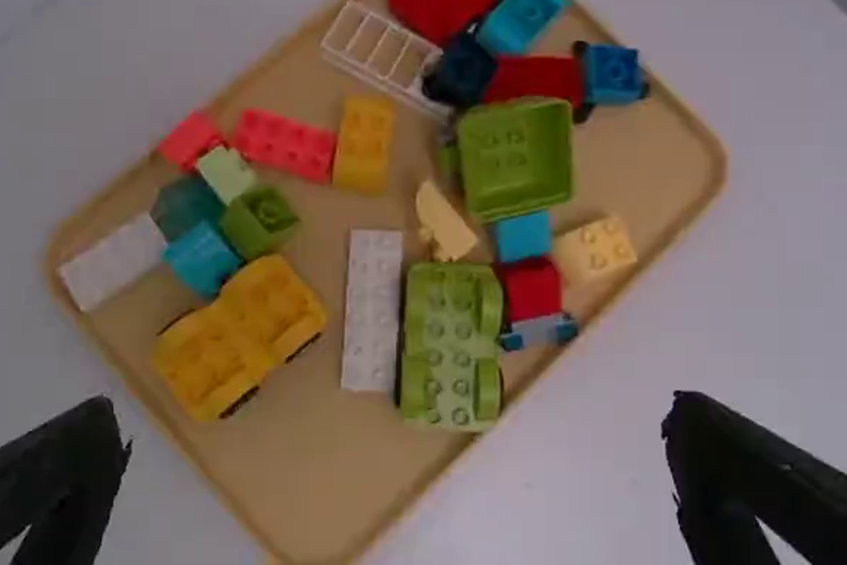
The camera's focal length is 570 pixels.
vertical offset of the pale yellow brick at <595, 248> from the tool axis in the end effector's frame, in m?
Down by 0.096 meters.
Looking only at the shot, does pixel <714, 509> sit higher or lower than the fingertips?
Lower.
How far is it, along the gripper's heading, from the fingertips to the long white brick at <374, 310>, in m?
0.215 meters.
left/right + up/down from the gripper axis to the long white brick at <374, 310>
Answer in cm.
Left by 1.2 centimeters / down by 12.7 centimeters.
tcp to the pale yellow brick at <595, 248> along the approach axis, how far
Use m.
0.235 meters.
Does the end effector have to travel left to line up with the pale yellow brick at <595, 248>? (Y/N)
N.
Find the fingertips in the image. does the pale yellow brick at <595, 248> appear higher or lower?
Higher.
